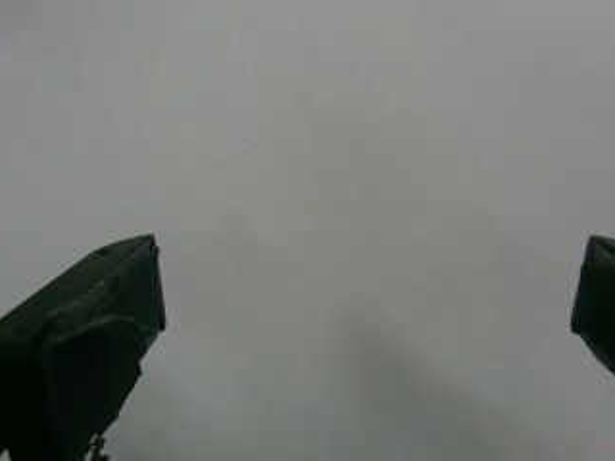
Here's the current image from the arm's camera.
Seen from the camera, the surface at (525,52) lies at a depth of 218 millimetres.
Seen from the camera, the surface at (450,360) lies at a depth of 148 millimetres.
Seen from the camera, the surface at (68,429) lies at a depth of 62 millimetres.
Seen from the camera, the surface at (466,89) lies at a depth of 207 millimetres.
